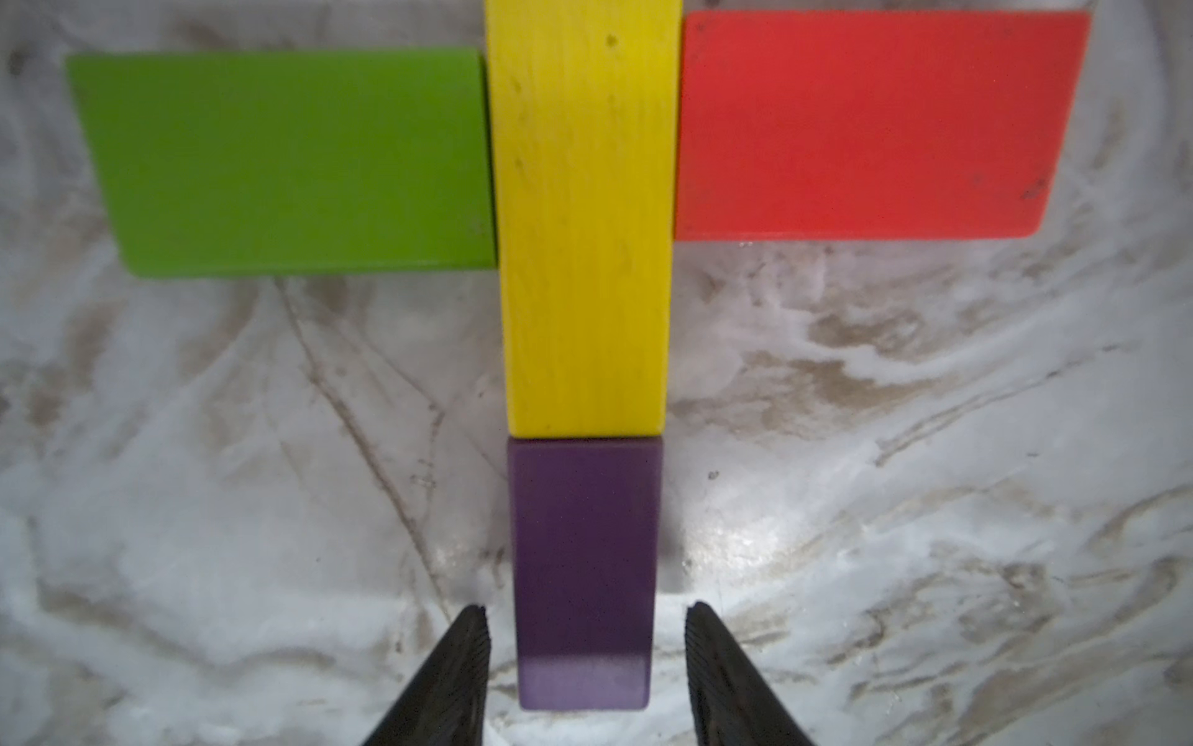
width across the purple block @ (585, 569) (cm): 3
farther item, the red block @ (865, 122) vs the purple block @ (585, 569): purple block
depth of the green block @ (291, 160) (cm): 6
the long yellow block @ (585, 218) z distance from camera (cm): 7
